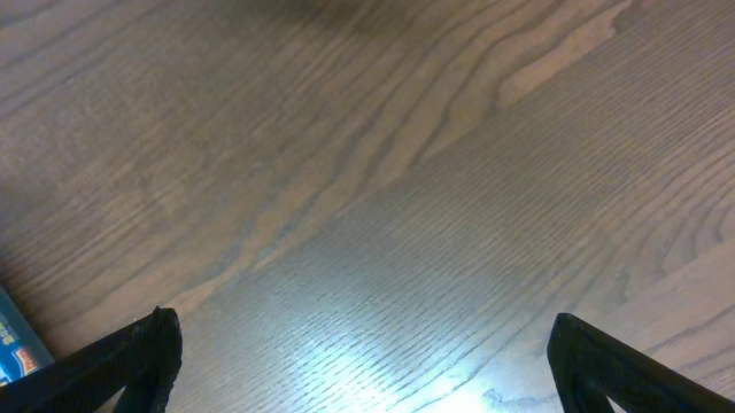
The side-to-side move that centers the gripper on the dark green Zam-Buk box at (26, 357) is 0.243 m to the left.
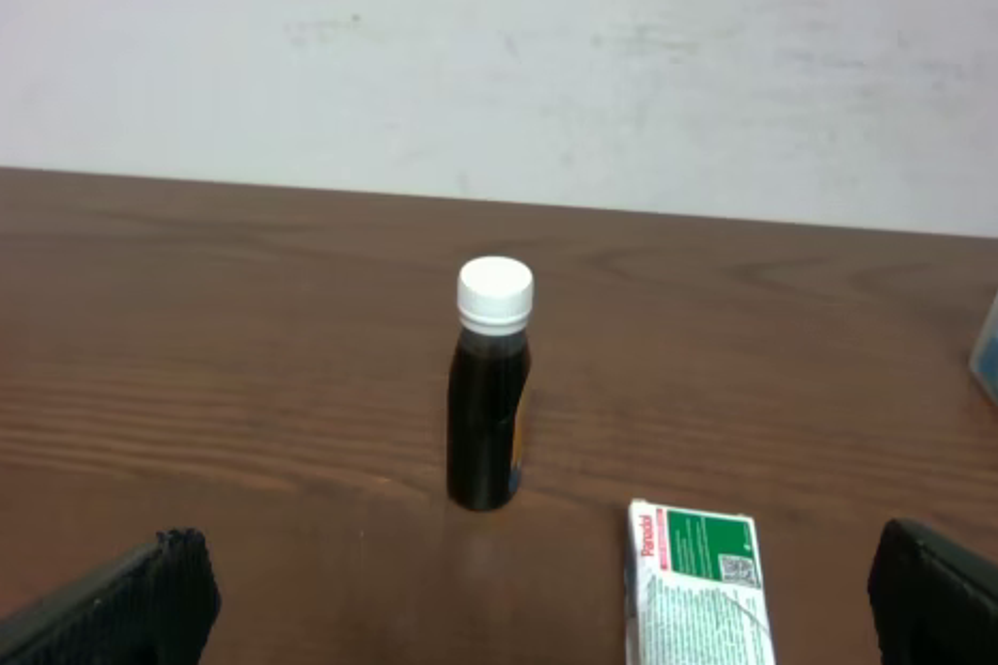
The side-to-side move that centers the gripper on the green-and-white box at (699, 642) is 0.059 m to the right.
